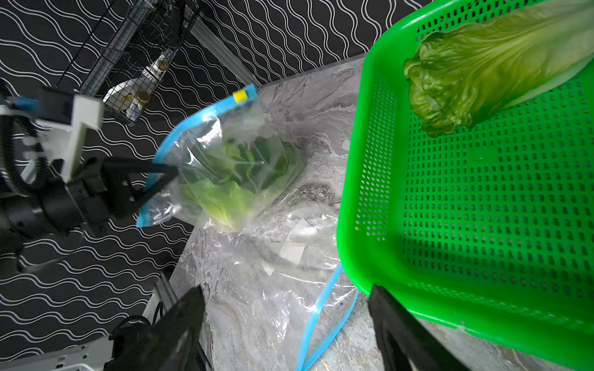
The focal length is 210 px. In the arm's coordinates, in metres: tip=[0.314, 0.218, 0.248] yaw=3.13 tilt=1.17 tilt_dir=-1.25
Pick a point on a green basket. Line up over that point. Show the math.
Green basket: pixel (467, 219)
Spot straight below the gripper: (408, 322)
Offset right in the picture ~ 0.093 m
Offset up in the picture ~ 0.096 m
Picture right, in the arm's axes = (cos(yaw), sin(yaw)) = (cos(3.13), sin(3.13)) = (-1.000, 0.012)
Picture up, in the arm's axes = (-sin(yaw), cos(yaw)) = (-0.012, -1.000)
Move = offset right * picture right + offset up * picture up = 0.093 * (-1.000, 0.012) + 0.096 * (-0.012, -1.000) = (-0.094, -0.095) m
Target = tip + move = (0.314, 0.218) + (-0.094, -0.095) = (0.220, 0.123) m
Length of the move = sqrt((-0.094)**2 + (-0.095)**2) = 0.134 m
Lined up already (within 0.02 m)? 0.134 >= 0.02, so no
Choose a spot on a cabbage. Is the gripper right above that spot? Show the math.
Cabbage: pixel (477, 68)
Spot straight below the gripper: (408, 322)
Offset right in the picture ~ 0.146 m
Offset up in the picture ~ 0.201 m
Picture right, in the arm's axes = (cos(yaw), sin(yaw)) = (cos(3.13), sin(3.13)) = (-1.000, 0.012)
Picture up, in the arm's axes = (-sin(yaw), cos(yaw)) = (-0.012, -1.000)
Move = offset right * picture right + offset up * picture up = 0.146 * (-1.000, 0.012) + 0.201 * (-0.012, -1.000) = (-0.148, -0.199) m
Target = tip + move = (0.314, 0.218) + (-0.148, -0.199) = (0.166, 0.019) m
Length of the move = sqrt((-0.148)**2 + (-0.199)**2) = 0.248 m
Lined up (within 0.02 m)? 0.248 >= 0.02, so no
